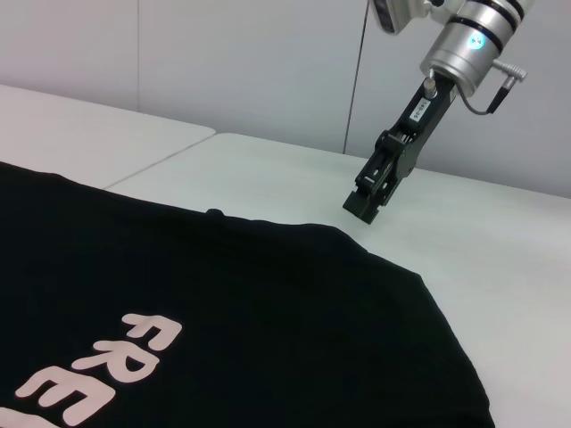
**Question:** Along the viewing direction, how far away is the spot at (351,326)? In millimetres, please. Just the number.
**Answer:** 409

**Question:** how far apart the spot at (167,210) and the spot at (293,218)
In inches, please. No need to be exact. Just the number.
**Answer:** 5

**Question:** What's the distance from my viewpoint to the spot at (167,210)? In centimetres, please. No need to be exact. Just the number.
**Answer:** 55

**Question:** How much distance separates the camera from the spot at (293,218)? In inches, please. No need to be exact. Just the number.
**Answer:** 23

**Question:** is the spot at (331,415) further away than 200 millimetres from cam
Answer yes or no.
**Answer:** yes

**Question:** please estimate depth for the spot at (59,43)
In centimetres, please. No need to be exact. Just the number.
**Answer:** 92

